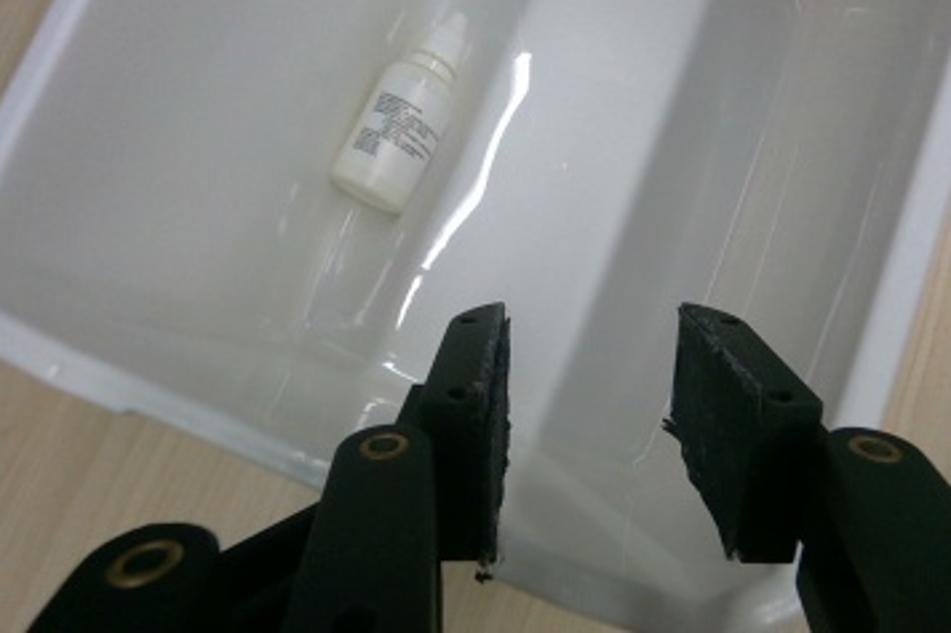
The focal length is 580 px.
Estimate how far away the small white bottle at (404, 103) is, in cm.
22.3
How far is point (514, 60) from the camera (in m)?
0.251
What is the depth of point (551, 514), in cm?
22.0
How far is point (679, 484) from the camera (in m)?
0.221
